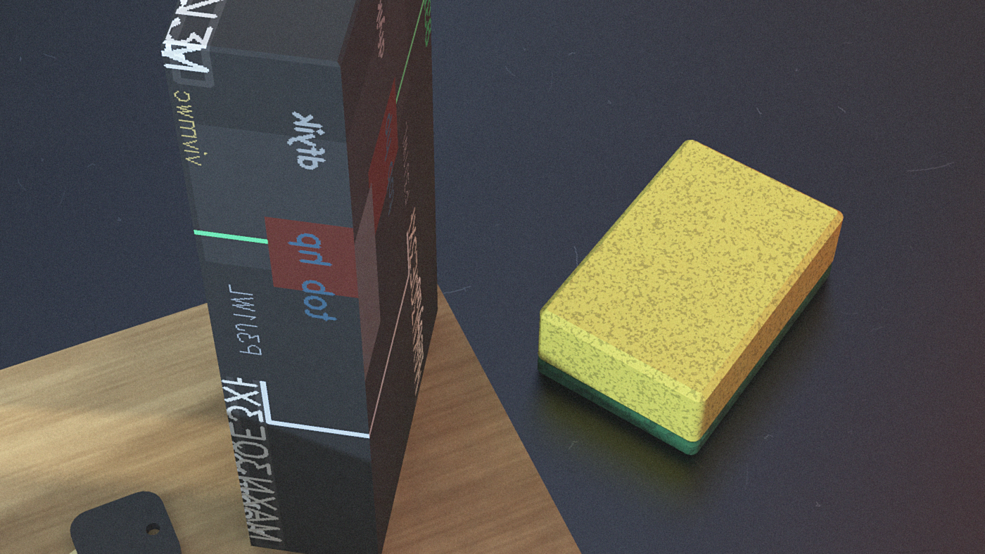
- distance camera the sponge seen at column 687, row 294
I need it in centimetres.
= 55.1
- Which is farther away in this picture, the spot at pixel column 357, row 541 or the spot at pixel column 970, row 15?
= spot at pixel column 970, row 15
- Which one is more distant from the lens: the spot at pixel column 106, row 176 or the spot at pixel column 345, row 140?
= spot at pixel column 106, row 176
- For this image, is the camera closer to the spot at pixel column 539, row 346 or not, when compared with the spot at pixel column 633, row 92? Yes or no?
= Yes.
